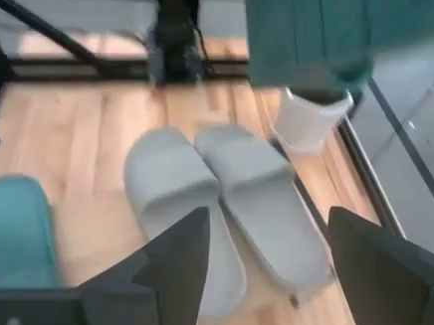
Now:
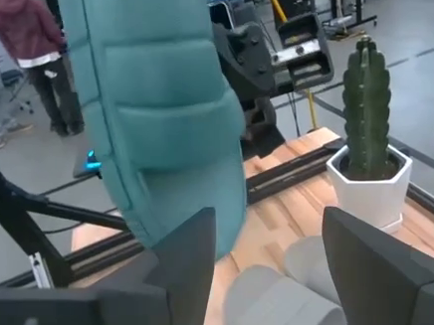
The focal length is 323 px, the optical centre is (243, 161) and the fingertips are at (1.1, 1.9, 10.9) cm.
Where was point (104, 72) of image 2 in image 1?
out of view
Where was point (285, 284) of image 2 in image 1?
[186, 149]
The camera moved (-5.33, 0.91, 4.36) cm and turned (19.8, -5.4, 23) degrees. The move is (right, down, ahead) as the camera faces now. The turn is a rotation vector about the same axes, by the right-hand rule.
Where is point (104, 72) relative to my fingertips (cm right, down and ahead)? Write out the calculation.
Same point in image 1: out of view, so can't triangulate
Estimated depth ≈ 13.0 cm
Right of the camera = (x − centre x) × depth / focal length = (104 − 243) × 13.0 / 323 = -5.6 cm
Down from the camera = (y − centre y) × depth / focal length = (72 − 161) × 13.0 / 323 = -3.6 cm
From the fingertips = (right, down, depth) − fingertips = (-5.6, -3.6, 13.0) − (1.1, 1.9, 10.9) = (-6.7, -5.5, 2.1) cm
Between the fingers? no
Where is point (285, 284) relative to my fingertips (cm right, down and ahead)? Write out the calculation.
Same point in image 1: (186, 149)
Lens distortion: small
Without the rotation = (186, 149) rotated by (-19.8, 5.4, -23) degrees = (237, 279)
Disparity in x = 237 − 285 = -48 px
Pixels from centre = 237 − 243 = -6 px
Depth = (focal length × move right − pixels from centre × move ahead) / disparity = (323 × (-5.33) − (-6) × 4.36) / (-48) = (-1721.59 − (-26.16)) / (-48) = -1695.43 / (-48) = 35.3 cm
Right of the camera = (x − centre x) × depth / focal length = (285 − 243) × 35.3 / 323 = 4.6 cm
Down from the camera = (y − centre y) × depth / focal length = (284 − 161) × 35.3 / 323 = 13.4 cm
From the fingertips = (right, down, depth) − fingertips = (4.6, 13.4, 35.3) − (1.1, 1.9, 10.9) = (3.5, 11.5, 24.4) cm
Between the fingers? no
